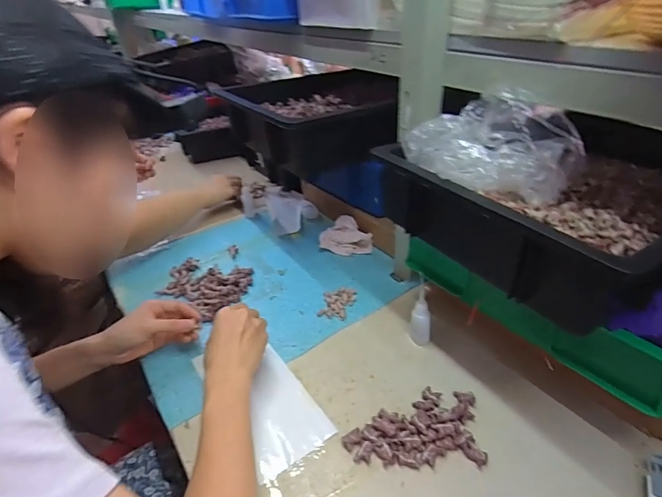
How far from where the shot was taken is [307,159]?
2.101ft

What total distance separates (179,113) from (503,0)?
14.37 inches

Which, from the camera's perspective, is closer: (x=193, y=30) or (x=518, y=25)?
(x=518, y=25)

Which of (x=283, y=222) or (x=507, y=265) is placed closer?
(x=507, y=265)

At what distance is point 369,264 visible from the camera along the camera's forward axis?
2.391 feet

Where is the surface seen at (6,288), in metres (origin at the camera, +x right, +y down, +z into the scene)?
(-0.317, 0.040, 0.412)

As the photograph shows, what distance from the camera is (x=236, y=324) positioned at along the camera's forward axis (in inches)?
18.87

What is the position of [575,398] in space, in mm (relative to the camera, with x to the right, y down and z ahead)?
(315, 193, 495)

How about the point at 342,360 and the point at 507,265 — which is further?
the point at 342,360

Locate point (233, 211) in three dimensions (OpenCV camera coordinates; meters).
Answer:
(-0.221, -0.082, 0.941)

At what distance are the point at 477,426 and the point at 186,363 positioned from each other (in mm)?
382

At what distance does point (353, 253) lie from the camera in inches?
29.95

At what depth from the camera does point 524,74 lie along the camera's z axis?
43.1cm

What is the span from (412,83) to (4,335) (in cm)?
49.1

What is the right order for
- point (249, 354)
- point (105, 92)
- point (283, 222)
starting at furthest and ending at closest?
point (283, 222)
point (249, 354)
point (105, 92)

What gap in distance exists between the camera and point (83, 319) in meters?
0.842

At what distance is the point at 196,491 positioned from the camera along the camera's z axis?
31.3 cm

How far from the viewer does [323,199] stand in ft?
2.928

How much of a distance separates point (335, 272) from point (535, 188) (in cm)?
36.8

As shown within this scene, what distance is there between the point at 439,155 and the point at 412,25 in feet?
0.588

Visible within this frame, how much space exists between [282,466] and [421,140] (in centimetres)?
37.8

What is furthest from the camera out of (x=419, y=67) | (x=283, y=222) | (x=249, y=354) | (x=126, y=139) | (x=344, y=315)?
(x=283, y=222)

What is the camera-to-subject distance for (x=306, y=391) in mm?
501
